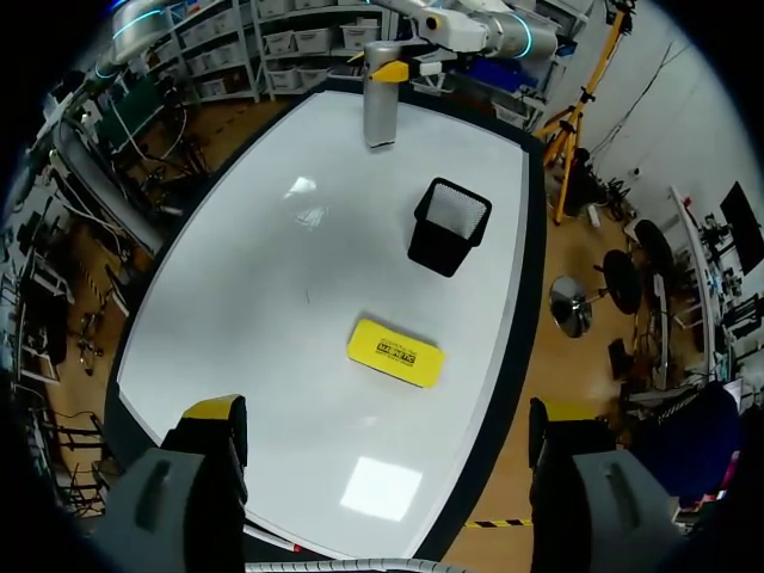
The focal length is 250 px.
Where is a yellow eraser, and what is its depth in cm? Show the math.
Pixel: (386, 351)
Edges: (353, 336), (440, 372)
Span in pixels = √((440 - 353)² + (372 - 336)²) = 94 px
Real span ≈ 10.9 cm
Distance = focal length · real span / span in pixels = 250 · 10.9 / 94 = 29.0 cm
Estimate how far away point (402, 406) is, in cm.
28.5
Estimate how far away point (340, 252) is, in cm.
35.0
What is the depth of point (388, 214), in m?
0.38
